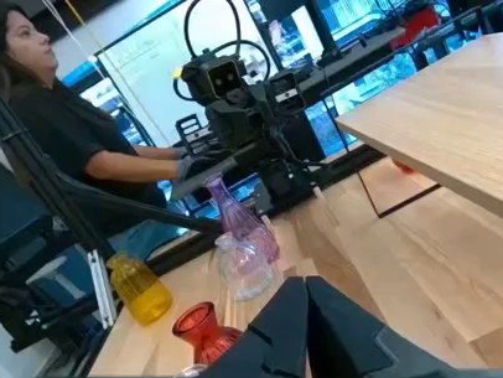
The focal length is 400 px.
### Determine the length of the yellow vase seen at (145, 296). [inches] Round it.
5

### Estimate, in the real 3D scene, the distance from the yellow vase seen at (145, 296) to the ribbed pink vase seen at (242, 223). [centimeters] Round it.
19

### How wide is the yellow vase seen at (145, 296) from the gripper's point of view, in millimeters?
60

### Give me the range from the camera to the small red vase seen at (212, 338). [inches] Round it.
12

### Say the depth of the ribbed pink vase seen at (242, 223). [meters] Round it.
0.56

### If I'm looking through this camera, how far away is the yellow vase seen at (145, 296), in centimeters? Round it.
61

